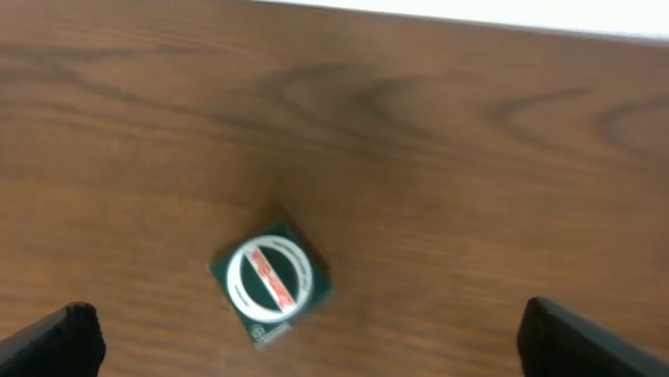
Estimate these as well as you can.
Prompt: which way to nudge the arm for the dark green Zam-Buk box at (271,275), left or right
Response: Left

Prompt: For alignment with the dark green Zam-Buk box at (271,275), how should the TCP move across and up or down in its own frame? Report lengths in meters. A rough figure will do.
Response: Left by 0.02 m; down by 0.12 m

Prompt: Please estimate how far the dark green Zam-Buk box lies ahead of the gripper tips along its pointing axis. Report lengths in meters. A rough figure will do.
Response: 0.16 m

